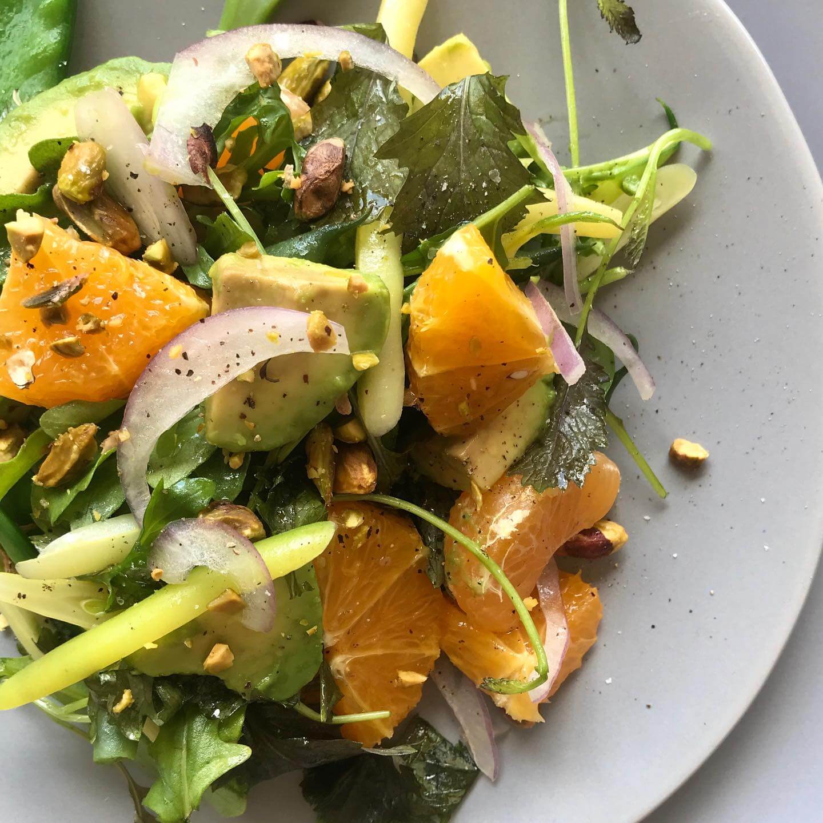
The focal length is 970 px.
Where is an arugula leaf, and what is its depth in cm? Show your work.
Position in the image: (455, 158)
Edges: (404, 248), (503, 78)
Size in the image = √((503 − 404)² + (248 − 78)²) = 197 px
Physical size ≈ 4.3 cm
Depth = focal length × physical size / size in the image = 970 × 4.3 / 197 = 21.2 cm
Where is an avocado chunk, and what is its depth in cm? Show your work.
Position in the image: (291, 376)
Edges: (242, 450), (329, 266)
Size in the image = √((329 − 242)² + (450 − 266)²) = 204 px
Physical size ≈ 4.2 cm
Depth = focal length × physical size / size in the image = 970 × 4.2 / 204 = 20.0 cm
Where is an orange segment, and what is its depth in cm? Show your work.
Position in the image: (377, 616)
Edges: (372, 506), (383, 736)
Size in the image = √((383 − 372)² + (736 − 506)²) = 230 px
Physical size ≈ 5.4 cm
Depth = focal length × physical size / size in the image = 970 × 5.4 / 230 = 22.8 cm
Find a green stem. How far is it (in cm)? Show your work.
Position in the image: (495, 574)
Edges: (387, 495), (546, 679)
Size in the image = √((546 − 387)² + (679 − 495)²) = 243 px
Physical size ≈ 5.4 cm
Depth = focal length × physical size / size in the image = 970 × 5.4 / 243 = 21.6 cm
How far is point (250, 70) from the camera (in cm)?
21.2
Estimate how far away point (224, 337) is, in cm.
19.6
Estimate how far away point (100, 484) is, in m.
0.21
